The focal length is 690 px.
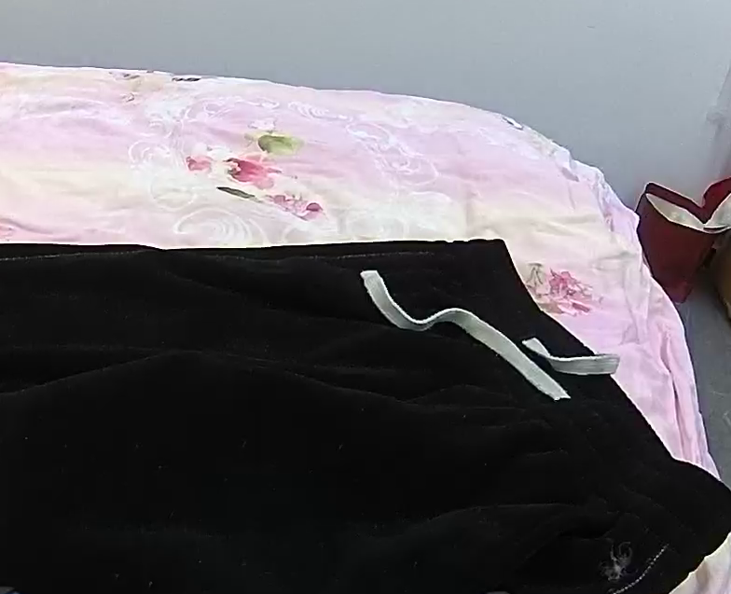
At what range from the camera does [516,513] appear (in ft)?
1.198

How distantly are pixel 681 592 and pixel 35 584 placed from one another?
36.4 cm

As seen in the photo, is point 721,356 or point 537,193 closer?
point 537,193

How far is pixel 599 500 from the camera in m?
0.384

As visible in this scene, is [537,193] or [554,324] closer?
[554,324]

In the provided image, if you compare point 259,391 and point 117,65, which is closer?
point 259,391

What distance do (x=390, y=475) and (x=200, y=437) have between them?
11.4 centimetres

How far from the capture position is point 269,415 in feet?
1.354

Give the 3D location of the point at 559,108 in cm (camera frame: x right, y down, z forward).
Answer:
(60.6, -59.5, 206.1)

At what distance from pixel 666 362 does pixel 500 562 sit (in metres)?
0.356

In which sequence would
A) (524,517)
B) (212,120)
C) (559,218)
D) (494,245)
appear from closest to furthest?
1. (524,517)
2. (494,245)
3. (559,218)
4. (212,120)

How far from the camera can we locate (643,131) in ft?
6.794

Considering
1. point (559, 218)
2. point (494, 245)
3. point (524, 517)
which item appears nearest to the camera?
point (524, 517)

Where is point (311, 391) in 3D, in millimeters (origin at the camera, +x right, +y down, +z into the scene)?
(-33, 58, 426)

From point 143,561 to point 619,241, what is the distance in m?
0.621

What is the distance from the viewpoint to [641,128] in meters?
2.068

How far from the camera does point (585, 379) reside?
494mm

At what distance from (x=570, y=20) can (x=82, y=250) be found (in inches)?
69.35

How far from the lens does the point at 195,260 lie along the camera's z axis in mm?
597

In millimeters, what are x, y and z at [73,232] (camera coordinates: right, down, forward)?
(-286, -72, 654)

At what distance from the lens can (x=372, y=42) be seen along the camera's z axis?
79.42 inches

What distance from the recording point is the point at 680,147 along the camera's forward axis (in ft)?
6.827

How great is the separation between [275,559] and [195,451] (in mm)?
84
